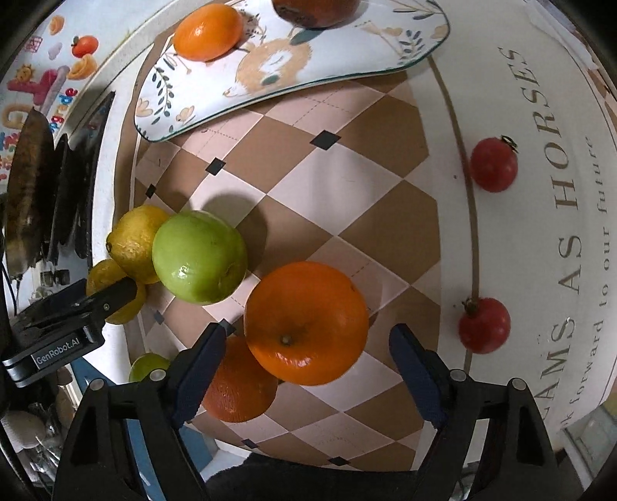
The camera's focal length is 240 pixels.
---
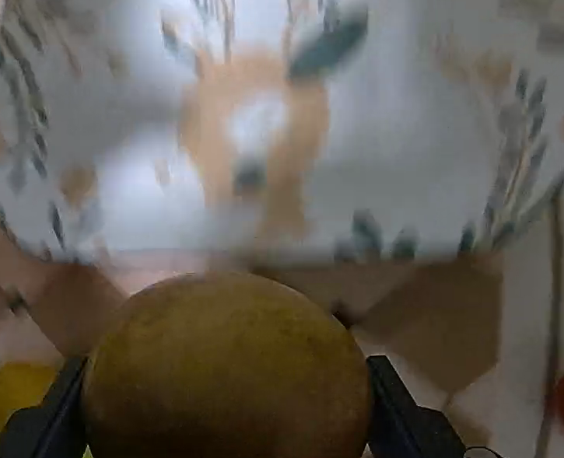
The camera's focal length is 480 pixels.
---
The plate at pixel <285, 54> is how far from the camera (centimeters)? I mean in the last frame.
The camera is 17.9 centimetres from the plate at pixel <285, 54>.

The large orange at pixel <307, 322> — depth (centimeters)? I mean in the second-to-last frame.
Roughly 9.7 centimetres from the viewpoint.

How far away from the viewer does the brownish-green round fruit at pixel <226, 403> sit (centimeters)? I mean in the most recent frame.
I'd say 7.7 centimetres.

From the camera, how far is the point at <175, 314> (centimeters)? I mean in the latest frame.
Close to 8.4 centimetres.

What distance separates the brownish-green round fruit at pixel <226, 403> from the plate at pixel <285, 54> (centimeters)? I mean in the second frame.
That's roughly 14.2 centimetres.

